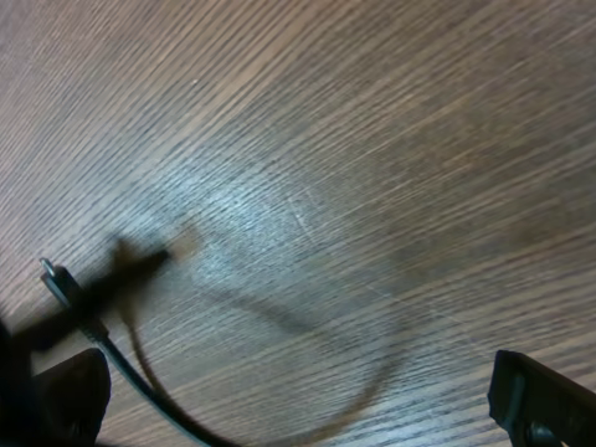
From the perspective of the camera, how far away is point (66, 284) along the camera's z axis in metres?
0.211

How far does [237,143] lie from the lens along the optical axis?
150 mm

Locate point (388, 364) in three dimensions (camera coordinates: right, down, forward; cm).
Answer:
(3.2, 5.0, 14.2)

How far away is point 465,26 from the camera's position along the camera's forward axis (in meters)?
0.111

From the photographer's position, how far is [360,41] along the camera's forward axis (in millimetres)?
124

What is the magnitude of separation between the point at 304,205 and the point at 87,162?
0.110 m

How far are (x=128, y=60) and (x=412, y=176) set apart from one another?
0.405 ft

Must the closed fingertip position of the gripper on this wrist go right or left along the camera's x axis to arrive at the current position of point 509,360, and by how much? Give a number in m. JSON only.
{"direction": "right", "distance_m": 0.045}

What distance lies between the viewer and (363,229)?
136mm

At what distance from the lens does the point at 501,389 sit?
91mm

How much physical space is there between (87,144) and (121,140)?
0.021 m

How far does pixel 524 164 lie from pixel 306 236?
7.3 centimetres

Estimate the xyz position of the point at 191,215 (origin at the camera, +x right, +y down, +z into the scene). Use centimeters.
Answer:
(-4.3, -0.3, 16.6)

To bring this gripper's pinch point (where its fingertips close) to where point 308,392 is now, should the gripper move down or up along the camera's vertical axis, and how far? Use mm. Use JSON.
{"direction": "down", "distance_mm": 33}

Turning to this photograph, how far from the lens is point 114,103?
172 mm

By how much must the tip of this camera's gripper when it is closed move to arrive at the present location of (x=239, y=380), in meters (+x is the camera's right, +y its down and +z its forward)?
(-0.027, 0.033, 0.079)

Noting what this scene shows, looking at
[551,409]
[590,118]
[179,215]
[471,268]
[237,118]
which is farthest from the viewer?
[179,215]

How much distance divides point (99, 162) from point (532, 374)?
18.0 centimetres

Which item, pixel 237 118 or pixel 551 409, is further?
pixel 237 118

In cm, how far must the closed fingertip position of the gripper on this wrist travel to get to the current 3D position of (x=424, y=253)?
5.7

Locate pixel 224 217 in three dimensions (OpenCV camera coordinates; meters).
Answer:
(-0.029, -0.002, 0.159)

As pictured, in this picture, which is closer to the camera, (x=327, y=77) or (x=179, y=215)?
(x=327, y=77)

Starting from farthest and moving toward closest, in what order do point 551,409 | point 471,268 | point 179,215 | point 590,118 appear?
point 179,215 > point 471,268 > point 590,118 > point 551,409

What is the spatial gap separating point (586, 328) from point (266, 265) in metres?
0.105

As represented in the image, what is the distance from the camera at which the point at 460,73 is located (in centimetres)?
11.4

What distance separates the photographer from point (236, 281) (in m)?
0.163
